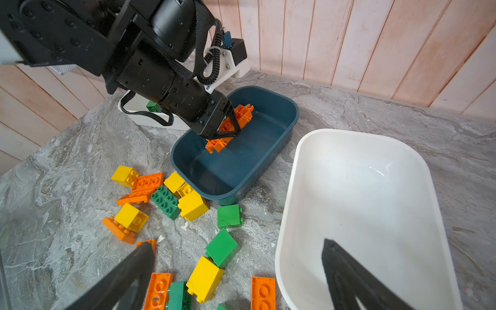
lateral delta fingertips to the dark teal plastic tub at x=292, y=112
Right: 0.12 meters
how far ahead of the gripper tips is the dark teal plastic tub at x=292, y=112 along its axis
0.28 meters
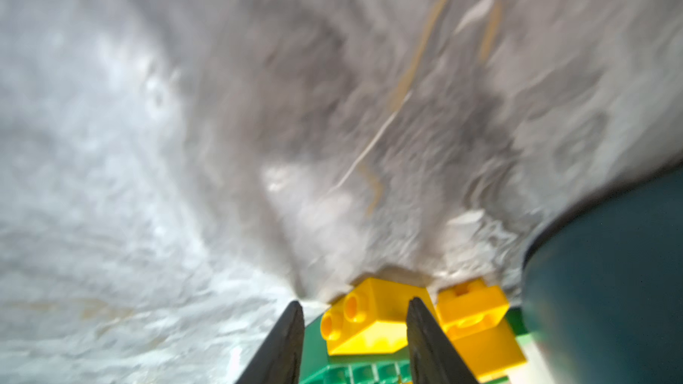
lateral delta fingertips to the yellow brick at x=376, y=327
Right: 0.01 meters
